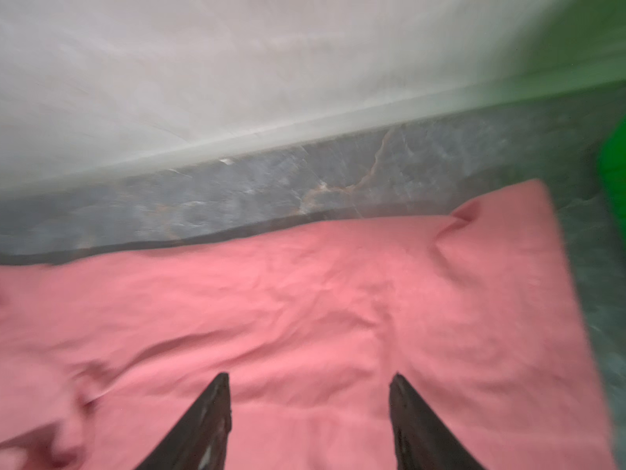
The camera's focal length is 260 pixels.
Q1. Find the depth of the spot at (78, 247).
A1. It's roughly 29.9 cm from the lens.

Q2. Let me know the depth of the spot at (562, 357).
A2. Its depth is about 17.2 cm.

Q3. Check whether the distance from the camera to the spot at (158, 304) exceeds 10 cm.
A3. Yes

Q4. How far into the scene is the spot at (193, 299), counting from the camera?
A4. I'd say 24.8 cm.

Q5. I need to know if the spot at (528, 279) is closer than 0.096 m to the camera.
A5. No

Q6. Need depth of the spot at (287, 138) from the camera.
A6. Its depth is about 26.3 cm.

